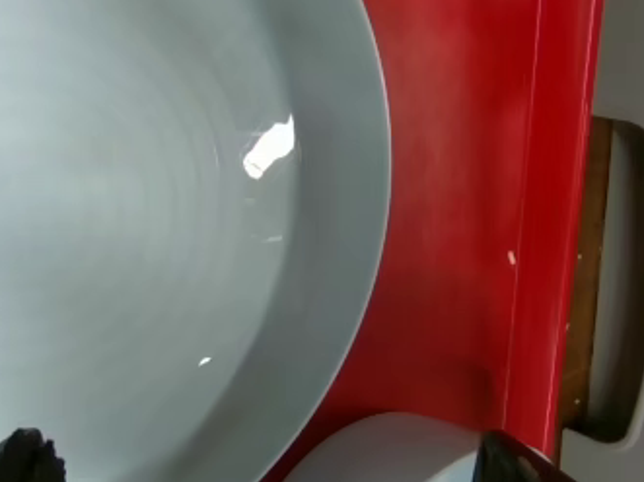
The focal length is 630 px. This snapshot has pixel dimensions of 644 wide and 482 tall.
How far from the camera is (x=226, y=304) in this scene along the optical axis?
17.3 cm

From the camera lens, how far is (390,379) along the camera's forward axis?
22.3 cm

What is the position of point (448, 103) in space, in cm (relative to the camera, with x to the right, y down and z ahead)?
(4.0, -4.4, 20.6)

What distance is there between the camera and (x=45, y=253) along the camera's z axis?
139 mm

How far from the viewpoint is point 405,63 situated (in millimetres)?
190

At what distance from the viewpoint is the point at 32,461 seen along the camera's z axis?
82mm

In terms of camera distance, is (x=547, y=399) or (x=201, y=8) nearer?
(x=201, y=8)

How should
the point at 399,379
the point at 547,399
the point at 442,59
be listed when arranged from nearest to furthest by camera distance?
1. the point at 442,59
2. the point at 399,379
3. the point at 547,399

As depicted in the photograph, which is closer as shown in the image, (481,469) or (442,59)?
(481,469)

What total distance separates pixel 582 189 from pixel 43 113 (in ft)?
0.625

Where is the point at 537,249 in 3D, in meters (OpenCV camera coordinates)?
(0.081, 0.003, 0.247)

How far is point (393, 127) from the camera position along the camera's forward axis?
194 mm

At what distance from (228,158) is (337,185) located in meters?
0.031

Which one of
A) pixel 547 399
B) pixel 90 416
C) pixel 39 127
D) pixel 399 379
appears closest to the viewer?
pixel 39 127

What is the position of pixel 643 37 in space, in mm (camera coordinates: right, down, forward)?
(112, -71, 229)

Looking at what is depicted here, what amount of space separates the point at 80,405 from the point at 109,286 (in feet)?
0.104

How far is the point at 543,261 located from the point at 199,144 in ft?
0.496

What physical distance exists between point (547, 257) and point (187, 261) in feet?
0.484

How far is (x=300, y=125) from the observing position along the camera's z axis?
0.553ft

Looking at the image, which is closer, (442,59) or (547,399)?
(442,59)

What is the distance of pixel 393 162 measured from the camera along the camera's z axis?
19.8 cm

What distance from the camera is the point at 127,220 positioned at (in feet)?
0.488

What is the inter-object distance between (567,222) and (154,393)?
16.2 cm
